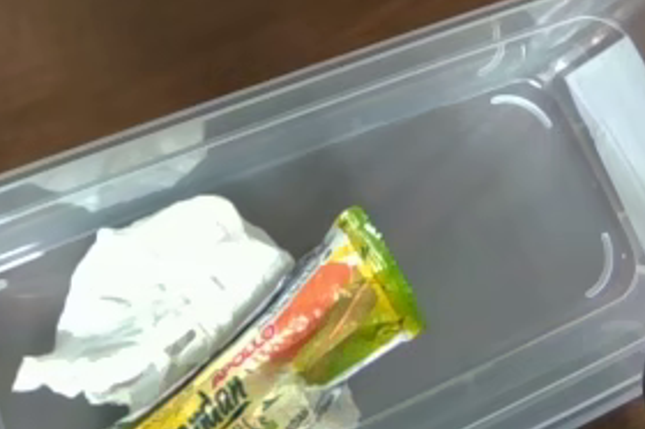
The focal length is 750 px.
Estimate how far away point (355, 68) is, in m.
0.260
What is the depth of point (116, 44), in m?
0.351
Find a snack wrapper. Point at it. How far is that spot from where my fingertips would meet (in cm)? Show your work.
Where the fingertips would meet: at (261, 380), depth ≈ 9.5 cm
Snack wrapper: at (344, 314), depth ≈ 28.1 cm
Forward = object depth − fingertip depth = 28.1 − 9.5 = 18.6 cm
Right of the fingertips ≈ 3.1 cm
Down from the fingertips ≈ 4.4 cm
Total distance = √(forward² + right² + down²) = √(18.6² + 3.1² + 4.4²) = 19.4 cm
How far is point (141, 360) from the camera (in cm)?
28.2
